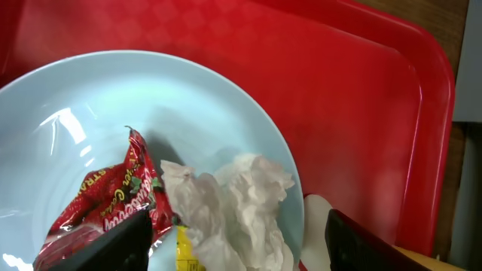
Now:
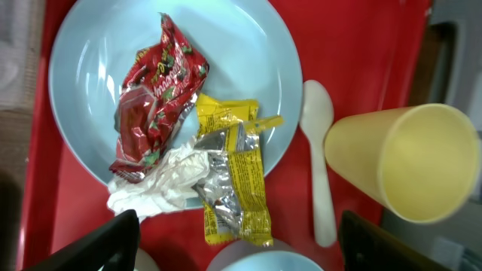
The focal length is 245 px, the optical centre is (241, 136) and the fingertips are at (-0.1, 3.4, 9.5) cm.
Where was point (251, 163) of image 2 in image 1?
out of view
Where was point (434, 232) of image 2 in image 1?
out of view
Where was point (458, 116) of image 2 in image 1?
out of view
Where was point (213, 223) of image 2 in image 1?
out of view
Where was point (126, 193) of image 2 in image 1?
out of view
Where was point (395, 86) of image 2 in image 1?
[419, 200]
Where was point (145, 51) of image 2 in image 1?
[98, 176]
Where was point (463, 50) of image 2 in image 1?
out of view
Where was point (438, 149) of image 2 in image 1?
out of view
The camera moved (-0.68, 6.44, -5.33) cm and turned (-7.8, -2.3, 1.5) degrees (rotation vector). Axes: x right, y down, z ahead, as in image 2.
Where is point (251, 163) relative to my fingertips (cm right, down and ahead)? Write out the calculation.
In image 1: out of view, so can't triangulate
Depth ≈ 18.9 cm
Right of the camera = (x - centre x) × depth / focal length = (251 - 241) × 18.9 / 245 = 0.8 cm
Down from the camera = (y - centre y) × depth / focal length = (163 - 136) × 18.9 / 245 = 2.1 cm
Offset = (right, down, depth) - fingertips = (0.8, 2.1, 18.9) - (-0.1, 3.4, 9.5) = (0.9, -1.3, 9.4) cm
Between the fingers? no
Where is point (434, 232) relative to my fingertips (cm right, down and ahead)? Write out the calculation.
In image 1: out of view, so can't triangulate
Depth ≈ 20.3 cm
Right of the camera ≈ 16.2 cm
Down from the camera ≈ 8.0 cm
Offset = (right, down, depth) - fingertips = (16.2, 8.0, 20.3) - (-0.1, 3.4, 9.5) = (16.3, 4.6, 10.8) cm
Between the fingers? no
